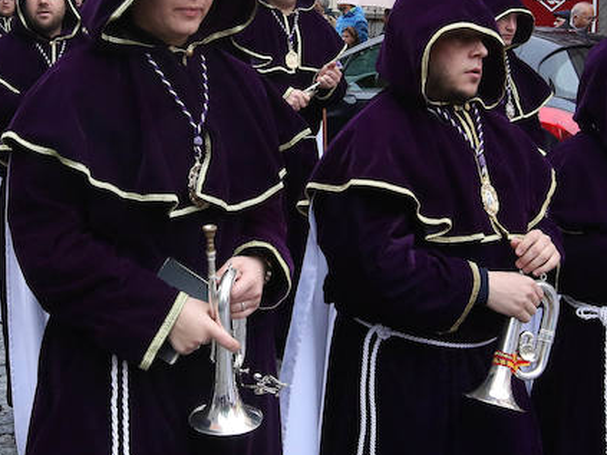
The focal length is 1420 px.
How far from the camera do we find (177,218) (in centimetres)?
308

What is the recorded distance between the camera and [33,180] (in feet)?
9.83

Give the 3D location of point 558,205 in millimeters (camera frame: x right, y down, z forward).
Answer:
(795, -68, 4410)

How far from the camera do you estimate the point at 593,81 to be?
4378 mm

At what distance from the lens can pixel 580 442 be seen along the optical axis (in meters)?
4.41

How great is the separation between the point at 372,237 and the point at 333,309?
49 centimetres

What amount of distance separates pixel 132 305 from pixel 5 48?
15.2 ft

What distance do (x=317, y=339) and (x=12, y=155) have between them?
3.89 feet

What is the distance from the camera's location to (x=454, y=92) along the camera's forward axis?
3.69m

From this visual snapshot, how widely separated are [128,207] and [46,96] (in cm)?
28

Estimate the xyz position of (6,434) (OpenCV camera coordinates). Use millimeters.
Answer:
(-1377, 960, 6639)

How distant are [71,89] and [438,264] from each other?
1.02 m

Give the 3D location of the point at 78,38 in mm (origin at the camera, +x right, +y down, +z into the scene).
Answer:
(-503, -423, 3243)

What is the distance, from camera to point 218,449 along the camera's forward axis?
3.07m

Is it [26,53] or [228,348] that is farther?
[26,53]

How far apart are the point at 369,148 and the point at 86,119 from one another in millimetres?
841

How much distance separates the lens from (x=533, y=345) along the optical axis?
12.7 feet

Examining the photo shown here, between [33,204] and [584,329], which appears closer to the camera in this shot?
[33,204]

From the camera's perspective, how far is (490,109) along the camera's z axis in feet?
12.7

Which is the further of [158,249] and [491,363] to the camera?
[491,363]

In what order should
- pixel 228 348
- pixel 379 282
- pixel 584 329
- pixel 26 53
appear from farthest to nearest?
pixel 26 53
pixel 584 329
pixel 379 282
pixel 228 348

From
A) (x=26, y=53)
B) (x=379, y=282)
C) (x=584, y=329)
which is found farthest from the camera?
(x=26, y=53)

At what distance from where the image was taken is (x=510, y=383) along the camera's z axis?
11.7ft
